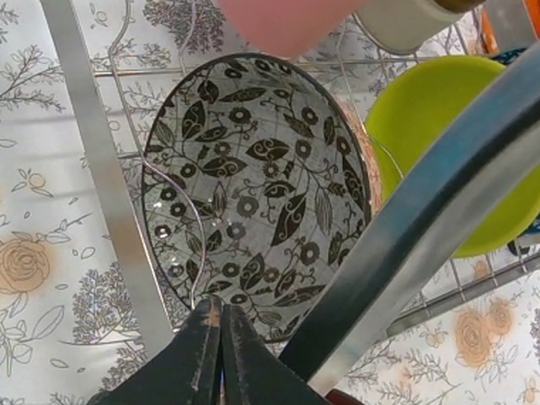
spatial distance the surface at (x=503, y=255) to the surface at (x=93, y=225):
35.1 cm
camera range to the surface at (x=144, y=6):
34.3 cm
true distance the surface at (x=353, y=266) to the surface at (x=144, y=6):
28.6 cm
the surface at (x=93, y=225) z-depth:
28.4 cm
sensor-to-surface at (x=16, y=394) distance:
24.0 cm
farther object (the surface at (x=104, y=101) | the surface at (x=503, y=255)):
the surface at (x=503, y=255)
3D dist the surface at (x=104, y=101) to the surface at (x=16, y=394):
16.1 cm
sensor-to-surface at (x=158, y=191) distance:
26.0 cm
